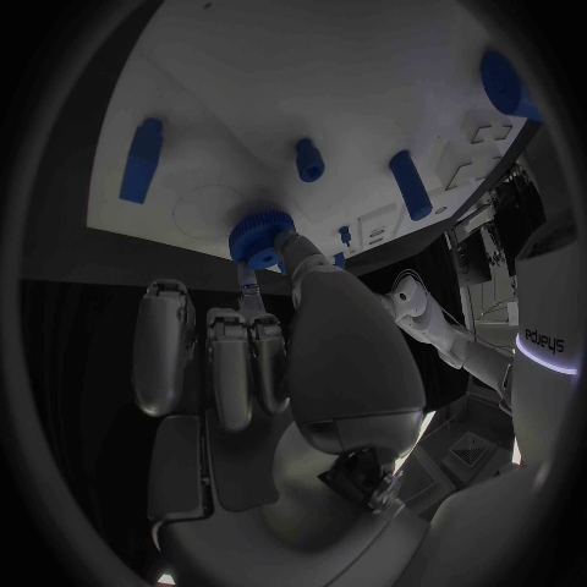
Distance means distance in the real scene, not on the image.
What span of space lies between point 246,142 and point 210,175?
3.7cm

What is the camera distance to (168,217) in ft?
0.327

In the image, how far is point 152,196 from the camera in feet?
0.253

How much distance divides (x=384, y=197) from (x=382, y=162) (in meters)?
0.080

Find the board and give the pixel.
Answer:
(306, 73)

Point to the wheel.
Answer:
[258,236]

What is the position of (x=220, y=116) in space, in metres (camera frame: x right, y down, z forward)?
(-0.027, -0.056, 0.047)

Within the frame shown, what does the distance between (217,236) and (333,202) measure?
11.1 centimetres

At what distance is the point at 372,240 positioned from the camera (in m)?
0.255

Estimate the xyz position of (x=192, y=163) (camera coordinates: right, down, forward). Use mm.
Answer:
(-55, -59, 72)

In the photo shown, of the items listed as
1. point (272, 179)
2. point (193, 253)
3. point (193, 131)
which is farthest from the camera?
point (193, 253)

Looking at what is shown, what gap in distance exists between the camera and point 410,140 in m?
0.071

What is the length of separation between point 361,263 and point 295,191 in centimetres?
41.5

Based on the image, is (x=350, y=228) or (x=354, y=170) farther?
(x=350, y=228)

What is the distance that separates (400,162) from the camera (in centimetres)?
8.2

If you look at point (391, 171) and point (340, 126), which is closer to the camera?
point (340, 126)

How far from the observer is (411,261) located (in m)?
1.137

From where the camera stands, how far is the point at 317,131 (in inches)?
2.57

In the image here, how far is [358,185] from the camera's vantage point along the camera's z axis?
0.365 ft
